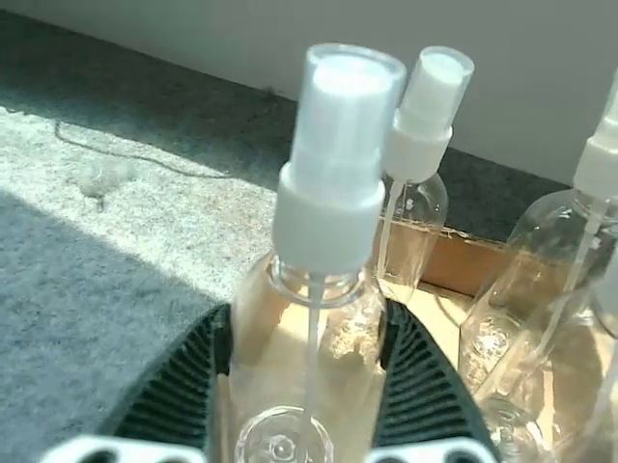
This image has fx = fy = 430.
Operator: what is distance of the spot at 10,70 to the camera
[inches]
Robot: 15 in.
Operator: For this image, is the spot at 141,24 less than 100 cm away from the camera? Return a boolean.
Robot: true
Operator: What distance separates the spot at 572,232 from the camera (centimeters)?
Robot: Around 16 cm.
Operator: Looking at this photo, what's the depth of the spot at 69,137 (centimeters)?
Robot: It's roughly 32 cm from the lens.
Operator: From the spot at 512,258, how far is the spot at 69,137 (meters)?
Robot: It's about 0.31 m.
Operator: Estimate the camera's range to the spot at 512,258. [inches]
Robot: 7 in from the camera.
